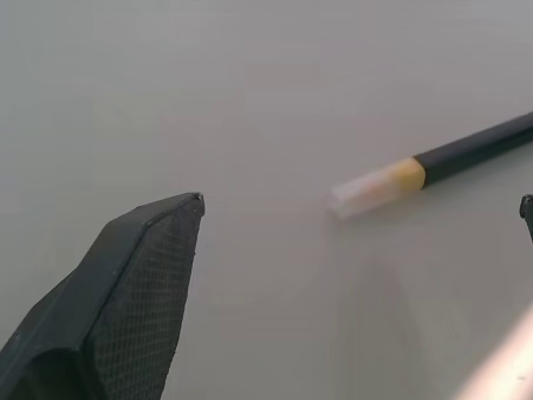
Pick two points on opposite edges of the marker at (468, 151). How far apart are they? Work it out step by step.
True size ≈ 1.1 cm
Edge pixels: (463, 137), (474, 165)
Size in the image = √((474 − 463)² + (165 − 137)²) = 30 px
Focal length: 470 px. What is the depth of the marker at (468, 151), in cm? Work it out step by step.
Distance = focal length × true size / size in the image = 470 × 1.1 / 30 = 17.2 cm
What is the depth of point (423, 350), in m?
0.134
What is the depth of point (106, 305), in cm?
6.0
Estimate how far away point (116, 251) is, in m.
0.069
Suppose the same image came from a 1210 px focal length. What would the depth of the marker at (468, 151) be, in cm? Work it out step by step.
Distance = focal length × true size / size in the image = 1210 × 1.1 / 30 = 44.4 cm
